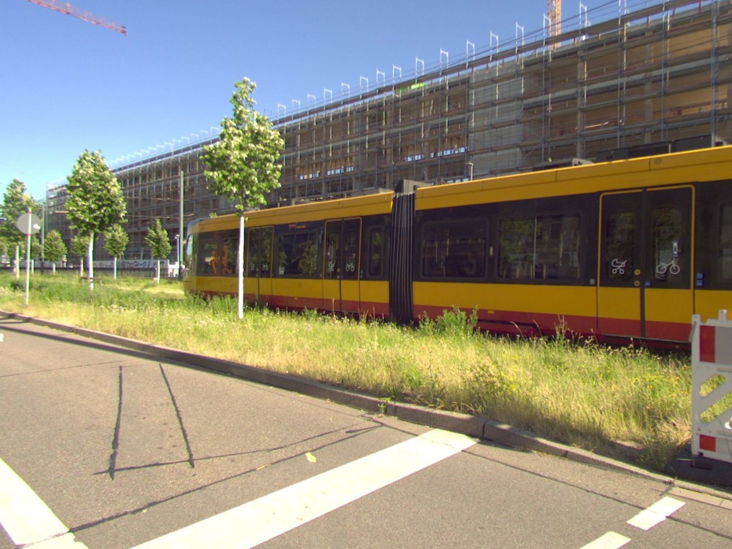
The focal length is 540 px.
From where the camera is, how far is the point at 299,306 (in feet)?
51.6

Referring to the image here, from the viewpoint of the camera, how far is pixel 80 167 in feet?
65.7

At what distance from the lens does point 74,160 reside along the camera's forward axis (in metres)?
19.9

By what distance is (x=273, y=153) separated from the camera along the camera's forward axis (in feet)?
43.2

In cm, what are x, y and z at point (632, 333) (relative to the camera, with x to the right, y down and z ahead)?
(435, 94, 865)

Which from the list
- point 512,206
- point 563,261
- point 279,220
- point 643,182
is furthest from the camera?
point 279,220

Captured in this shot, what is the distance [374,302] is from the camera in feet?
44.1

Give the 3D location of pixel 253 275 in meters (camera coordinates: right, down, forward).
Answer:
(-3.52, 0.04, 17.51)

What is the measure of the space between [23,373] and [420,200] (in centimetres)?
797

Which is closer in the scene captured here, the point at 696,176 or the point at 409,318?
the point at 696,176

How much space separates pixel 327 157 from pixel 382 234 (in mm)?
57846

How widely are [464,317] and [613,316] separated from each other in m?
2.54

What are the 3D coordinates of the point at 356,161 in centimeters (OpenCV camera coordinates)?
(-103, -1272, 6285)

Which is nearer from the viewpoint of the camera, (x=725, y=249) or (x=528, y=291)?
(x=725, y=249)

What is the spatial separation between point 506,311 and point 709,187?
4.08 meters

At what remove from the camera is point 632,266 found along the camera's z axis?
8.67 m

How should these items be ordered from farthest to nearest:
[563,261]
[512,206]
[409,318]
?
[409,318], [512,206], [563,261]

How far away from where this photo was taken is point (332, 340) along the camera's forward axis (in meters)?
9.39

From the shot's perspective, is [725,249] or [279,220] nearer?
[725,249]

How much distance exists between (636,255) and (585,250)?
119cm

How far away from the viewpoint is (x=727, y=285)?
7.61 metres

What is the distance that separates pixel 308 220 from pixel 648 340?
9.50 meters

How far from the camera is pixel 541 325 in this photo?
9895 millimetres
